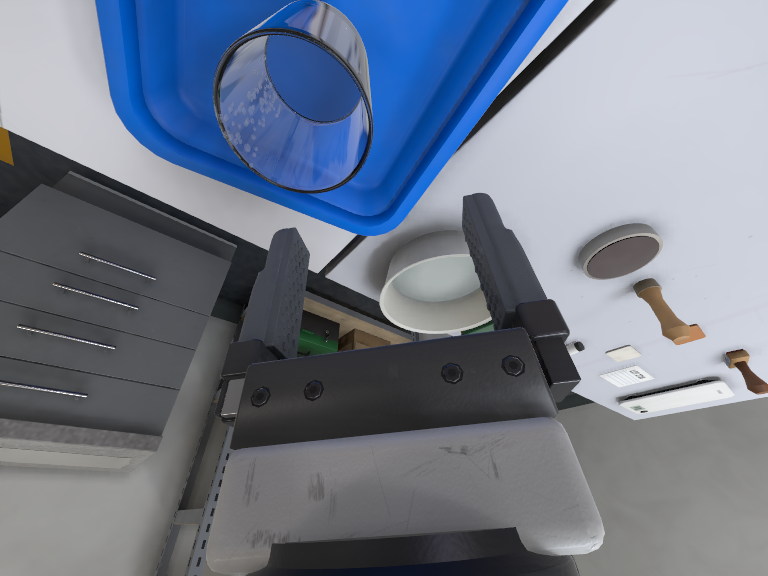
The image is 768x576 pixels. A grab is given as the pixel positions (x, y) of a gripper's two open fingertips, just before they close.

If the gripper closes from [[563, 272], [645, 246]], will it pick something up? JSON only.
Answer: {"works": false, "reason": "finger_hits_object"}

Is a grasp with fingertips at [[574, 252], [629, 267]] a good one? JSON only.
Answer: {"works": true}

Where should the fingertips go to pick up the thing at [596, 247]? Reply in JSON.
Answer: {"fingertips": [[576, 268], [661, 229]]}

